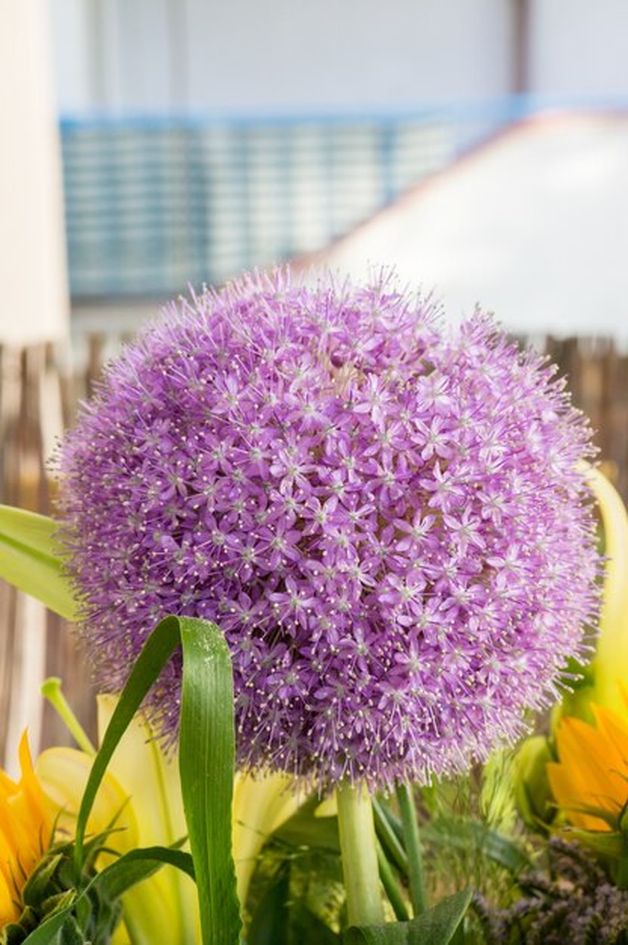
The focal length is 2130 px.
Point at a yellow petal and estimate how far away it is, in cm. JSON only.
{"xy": [70, 796], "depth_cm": 63.7}
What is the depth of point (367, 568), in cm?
55.0
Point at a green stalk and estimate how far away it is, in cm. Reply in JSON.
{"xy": [360, 855], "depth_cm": 60.1}
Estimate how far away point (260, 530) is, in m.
0.549
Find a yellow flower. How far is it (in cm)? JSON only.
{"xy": [157, 823], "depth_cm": 63.8}
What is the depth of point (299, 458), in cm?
55.2
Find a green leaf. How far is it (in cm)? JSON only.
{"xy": [418, 927], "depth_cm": 56.7}
